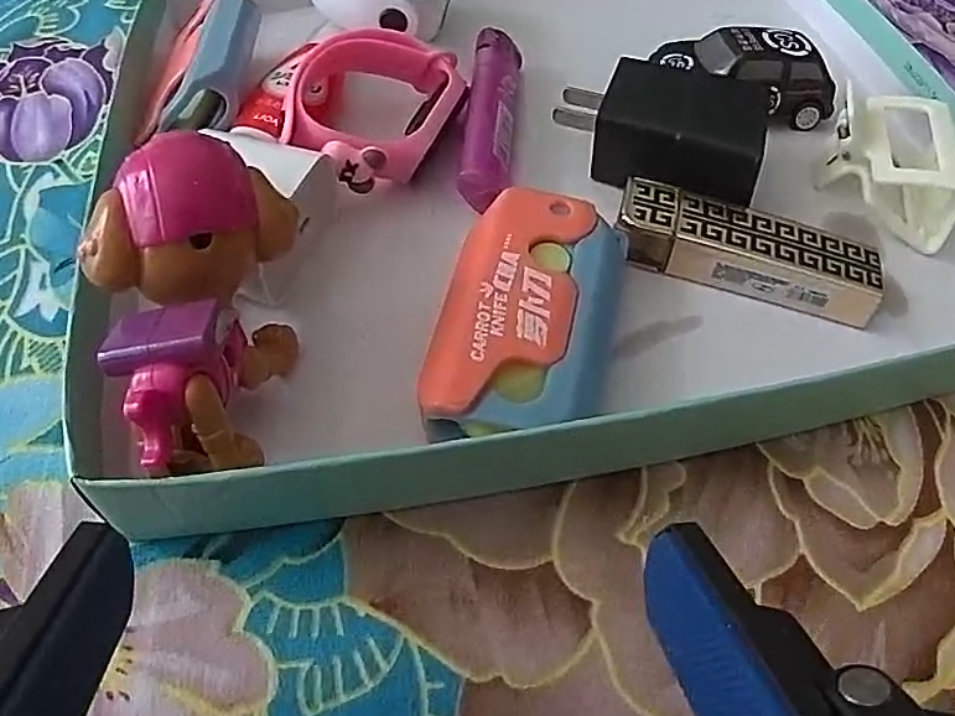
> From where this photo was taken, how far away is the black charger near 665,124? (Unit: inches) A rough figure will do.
I'd say 8 inches.
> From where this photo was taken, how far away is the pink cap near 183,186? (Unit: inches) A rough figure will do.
I'd say 6 inches.
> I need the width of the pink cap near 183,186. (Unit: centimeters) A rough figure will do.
Close to 3 centimeters.
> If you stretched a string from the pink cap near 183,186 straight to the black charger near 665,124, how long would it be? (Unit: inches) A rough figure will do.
Approximately 5 inches.
